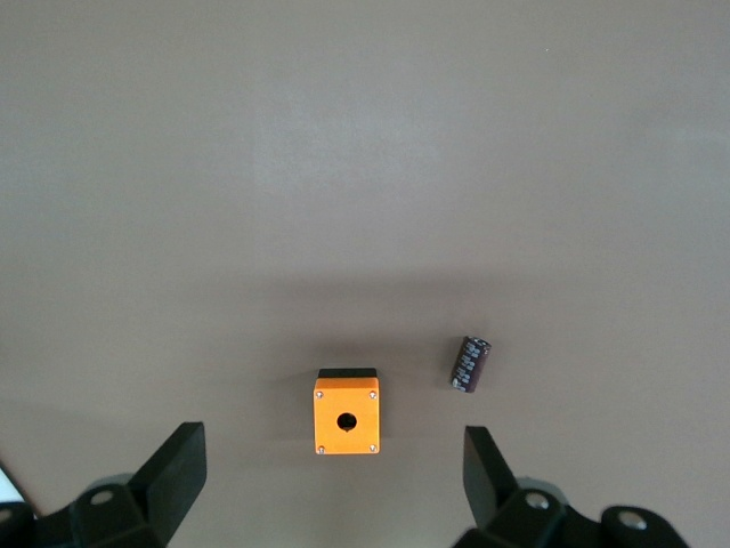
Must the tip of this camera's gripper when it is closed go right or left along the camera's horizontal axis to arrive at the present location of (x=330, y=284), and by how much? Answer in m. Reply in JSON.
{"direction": "left", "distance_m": 0.034}

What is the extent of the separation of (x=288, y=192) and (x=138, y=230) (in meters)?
0.179

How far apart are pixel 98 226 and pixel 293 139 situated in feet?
0.812

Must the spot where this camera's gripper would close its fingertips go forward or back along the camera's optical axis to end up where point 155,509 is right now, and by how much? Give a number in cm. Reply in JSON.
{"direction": "back", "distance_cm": 4.8}

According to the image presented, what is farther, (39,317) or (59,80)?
(39,317)

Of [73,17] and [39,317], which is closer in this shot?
[73,17]

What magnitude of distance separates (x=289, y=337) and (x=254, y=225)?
13.9 centimetres

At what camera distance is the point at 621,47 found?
1.593 feet

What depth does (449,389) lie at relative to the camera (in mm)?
549

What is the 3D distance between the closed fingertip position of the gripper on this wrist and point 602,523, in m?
0.091

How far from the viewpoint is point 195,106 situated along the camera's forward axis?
487 mm

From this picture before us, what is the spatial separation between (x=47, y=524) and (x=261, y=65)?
0.476 m

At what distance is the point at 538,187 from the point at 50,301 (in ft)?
1.937

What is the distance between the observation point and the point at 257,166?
499 millimetres

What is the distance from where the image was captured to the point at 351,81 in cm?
48.5

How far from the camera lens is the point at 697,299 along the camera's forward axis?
536mm

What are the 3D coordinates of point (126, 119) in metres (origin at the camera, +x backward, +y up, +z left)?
(-0.487, 0.174, 0.269)

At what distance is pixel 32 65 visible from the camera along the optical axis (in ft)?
1.562

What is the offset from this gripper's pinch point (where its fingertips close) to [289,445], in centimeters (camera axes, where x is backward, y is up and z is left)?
(-39.3, -15.5, 8.9)

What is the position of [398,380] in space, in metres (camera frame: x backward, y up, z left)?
(-0.546, -0.130, -0.038)

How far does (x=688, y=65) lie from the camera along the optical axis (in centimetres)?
49.0

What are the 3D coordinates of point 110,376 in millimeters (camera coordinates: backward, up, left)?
(-537, -123, 316)

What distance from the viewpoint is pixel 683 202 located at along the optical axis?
0.516 meters

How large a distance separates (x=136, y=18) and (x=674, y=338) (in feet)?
2.386
